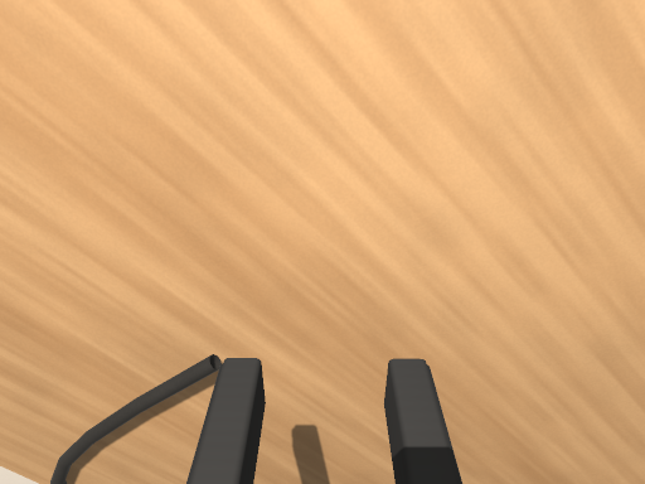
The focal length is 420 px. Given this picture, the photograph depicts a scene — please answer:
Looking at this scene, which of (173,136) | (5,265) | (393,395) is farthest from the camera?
(5,265)

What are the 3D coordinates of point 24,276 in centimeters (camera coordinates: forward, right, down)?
(12.6, -9.0, 1.0)

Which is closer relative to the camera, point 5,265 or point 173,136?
point 173,136

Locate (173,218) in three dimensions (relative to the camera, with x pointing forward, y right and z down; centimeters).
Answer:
(11.5, -4.1, -0.6)

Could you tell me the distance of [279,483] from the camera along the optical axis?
0.18 m

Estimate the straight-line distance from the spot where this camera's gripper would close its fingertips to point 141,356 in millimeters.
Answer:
80

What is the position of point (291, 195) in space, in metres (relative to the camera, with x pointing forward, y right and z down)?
(0.111, -0.008, -0.012)

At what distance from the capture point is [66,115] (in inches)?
4.00

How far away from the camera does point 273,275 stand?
4.90 inches

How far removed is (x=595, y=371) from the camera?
5.60 inches

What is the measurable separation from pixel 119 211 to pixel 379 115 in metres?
0.07

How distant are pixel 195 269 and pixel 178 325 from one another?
0.079 feet

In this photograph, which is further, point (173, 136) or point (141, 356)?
point (141, 356)

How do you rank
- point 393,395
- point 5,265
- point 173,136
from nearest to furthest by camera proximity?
point 393,395 < point 173,136 < point 5,265

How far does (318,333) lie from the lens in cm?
13.6

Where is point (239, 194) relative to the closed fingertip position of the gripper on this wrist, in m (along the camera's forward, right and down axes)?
(0.019, -0.022, -0.043)

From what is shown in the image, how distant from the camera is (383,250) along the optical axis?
0.12 meters

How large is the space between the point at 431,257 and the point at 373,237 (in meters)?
0.02

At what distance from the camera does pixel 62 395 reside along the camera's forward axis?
153mm

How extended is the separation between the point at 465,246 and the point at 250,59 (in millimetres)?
75

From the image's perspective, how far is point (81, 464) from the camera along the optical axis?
175mm

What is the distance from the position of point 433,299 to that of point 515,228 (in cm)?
3.1

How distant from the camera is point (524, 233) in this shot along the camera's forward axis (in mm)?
116

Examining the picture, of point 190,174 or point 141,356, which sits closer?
point 190,174
